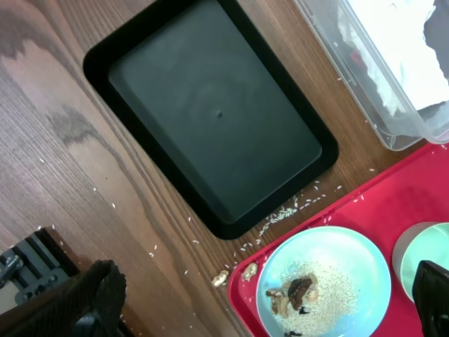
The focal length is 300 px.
Operator: distance left right from fingers to the light blue plate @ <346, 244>?
Robot: Right 10.7 cm
Operator: distance left right from fingers to the black tray @ <188, 76>?
Robot: Left 10.4 cm
Operator: distance left right from fingers to the red tray @ <443, 185>?
Robot: Right 25.1 cm
Operator: Vertical offset of the black tray @ <188, 76> w.r.t. gripper axis, gripper frame.
Robot: Up 0.8 cm
Operator: Along the approach direction, how far is the light blue plate past the fingertips?
Robot: 26.2 cm
